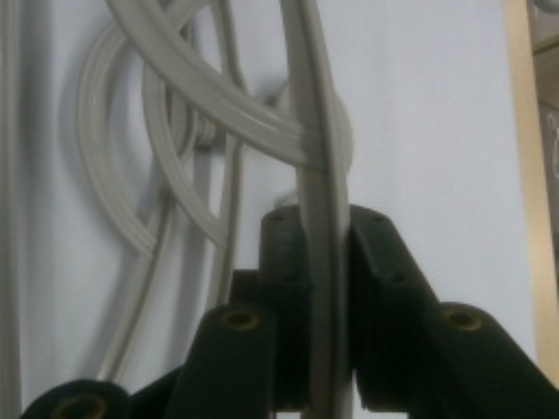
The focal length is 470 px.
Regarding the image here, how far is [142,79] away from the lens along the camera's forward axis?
20.6cm

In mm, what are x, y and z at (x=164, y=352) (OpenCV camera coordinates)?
(-49, 61, 200)

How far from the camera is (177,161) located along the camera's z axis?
19.4 centimetres

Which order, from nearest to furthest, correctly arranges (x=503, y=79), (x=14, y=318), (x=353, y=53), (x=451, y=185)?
(x=14, y=318) → (x=353, y=53) → (x=451, y=185) → (x=503, y=79)

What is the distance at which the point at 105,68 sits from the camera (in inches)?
7.60

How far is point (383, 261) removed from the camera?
0.08 meters

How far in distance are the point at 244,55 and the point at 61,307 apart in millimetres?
151

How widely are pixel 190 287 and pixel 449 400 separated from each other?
0.536 feet

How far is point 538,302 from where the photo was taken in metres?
0.43

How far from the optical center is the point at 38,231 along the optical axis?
6.97 inches

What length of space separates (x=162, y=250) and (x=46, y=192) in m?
0.05

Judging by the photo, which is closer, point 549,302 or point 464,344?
point 464,344

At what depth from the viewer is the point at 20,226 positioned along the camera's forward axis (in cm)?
17.4

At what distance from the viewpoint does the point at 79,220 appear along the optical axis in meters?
0.19

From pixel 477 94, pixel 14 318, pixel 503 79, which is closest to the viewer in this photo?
pixel 14 318

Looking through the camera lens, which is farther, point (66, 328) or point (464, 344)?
point (66, 328)

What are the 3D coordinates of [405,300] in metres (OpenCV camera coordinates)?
(0.020, 0.014, 0.074)

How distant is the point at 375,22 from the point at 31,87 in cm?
22.3

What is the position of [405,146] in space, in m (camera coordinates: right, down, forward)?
(0.085, -0.042, 0.319)

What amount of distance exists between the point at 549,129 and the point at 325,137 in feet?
7.55

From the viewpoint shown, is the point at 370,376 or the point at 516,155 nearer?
the point at 370,376

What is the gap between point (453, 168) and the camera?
35.0 centimetres
